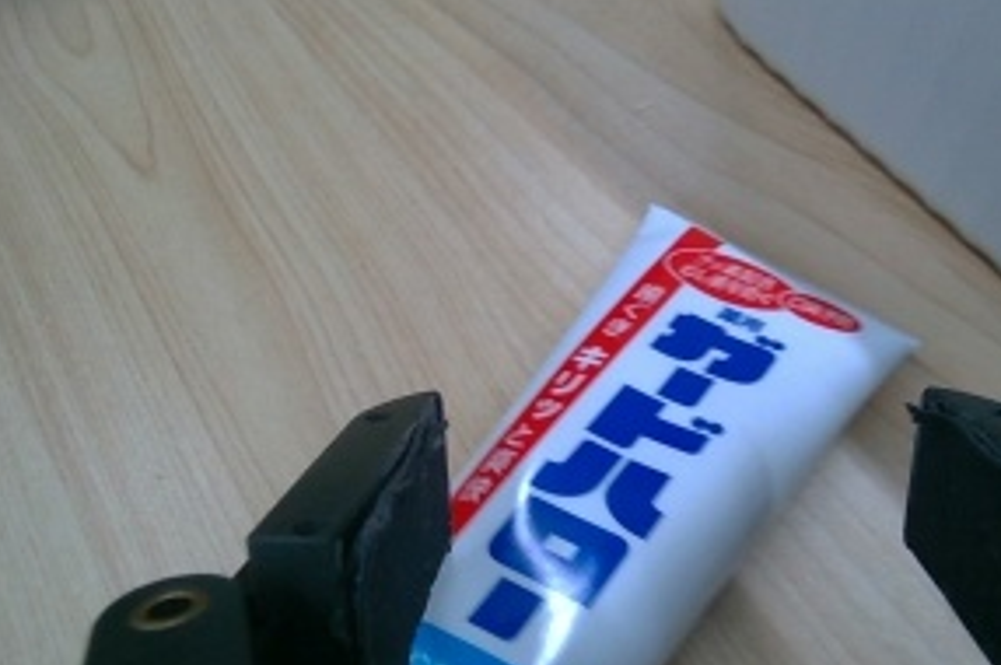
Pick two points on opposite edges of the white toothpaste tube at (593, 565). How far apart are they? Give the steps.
Actual size ≈ 4.2 cm
Edge pixels: (463, 473), (686, 631)
Apparent size = sqrt((686 - 463)^2 + (631 - 473)^2) = 273 px
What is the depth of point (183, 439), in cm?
15.1
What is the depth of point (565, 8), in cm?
20.7
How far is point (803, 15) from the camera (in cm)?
17.3
